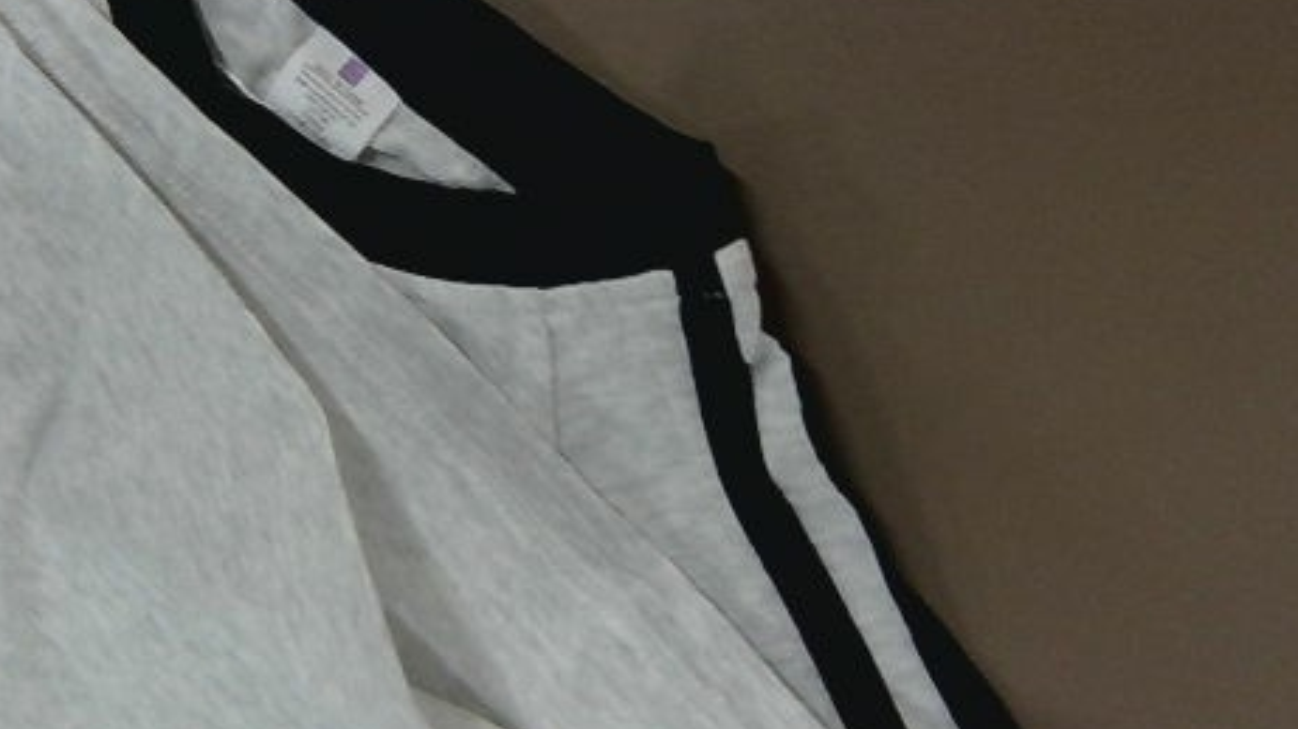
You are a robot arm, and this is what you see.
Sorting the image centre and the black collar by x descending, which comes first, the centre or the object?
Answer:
The centre.
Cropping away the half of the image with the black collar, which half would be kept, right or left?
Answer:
Right.
